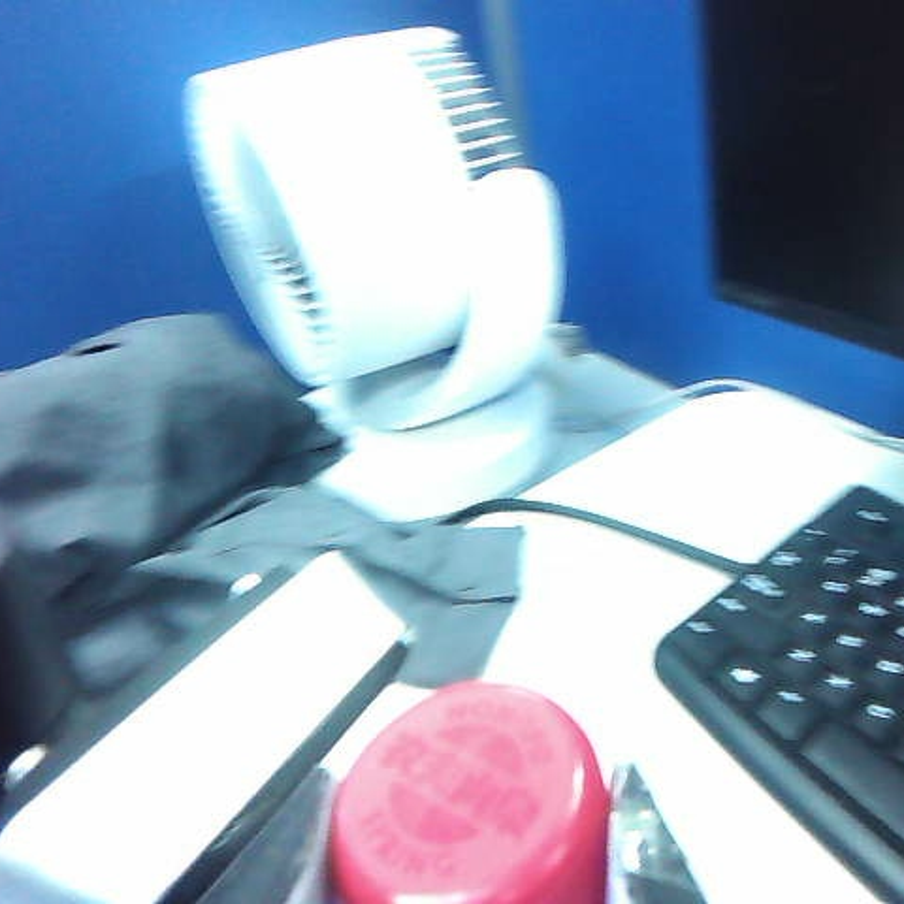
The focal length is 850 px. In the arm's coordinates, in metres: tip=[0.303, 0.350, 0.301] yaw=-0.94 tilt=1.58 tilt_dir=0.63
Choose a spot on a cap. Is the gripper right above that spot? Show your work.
Cap: at (471, 816)
Spot straight below the gripper: (473, 782)
Error right in the image ~ 0.001 m
Error up in the image ~ -0.008 m
Image right, in the arm's axes = (cos(yaw), sin(yaw)) = (cos(-0.94), sin(-0.94)) = (0.590, -0.808)
Image up, in the arm's axes = (-sin(yaw), cos(yaw)) = (0.808, 0.590)
Move = error right * image right + error up * image up = 0.001 * (0.590, -0.808) + (-0.008) * (0.808, 0.590) = (-0.006, -0.006) m
Goal = tip + move = (0.303, 0.350) + (-0.006, -0.006) = (0.297, 0.344) m
Distance to move = sqrt((-0.006)**2 + (-0.006)**2) = 0.008 m
Lined up (within 0.02 m)? 0.008 < 0.02, so yes
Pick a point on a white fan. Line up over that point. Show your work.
White fan: at (394, 247)
Spot straight below the gripper: (473, 782)
Error right in the image ~ -0.094 m
Error up in the image ~ 0.392 m
Image right, in the arm's axes = (cos(yaw), sin(yaw)) = (cos(-0.94), sin(-0.94)) = (0.590, -0.808)
Image up, in the arm's axes = (-sin(yaw), cos(yaw)) = (0.808, 0.590)
Move = error right * image right + error up * image up = -0.094 * (0.590, -0.808) + 0.392 * (0.808, 0.590) = (0.261, 0.307) m
Goal = tip + move = (0.303, 0.350) + (0.261, 0.307) = (0.564, 0.657) m
Distance to move = sqrt(0.261**2 + 0.307**2) = 0.403 m
Lined up already (within 0.02 m)? 0.403 >= 0.02, so no
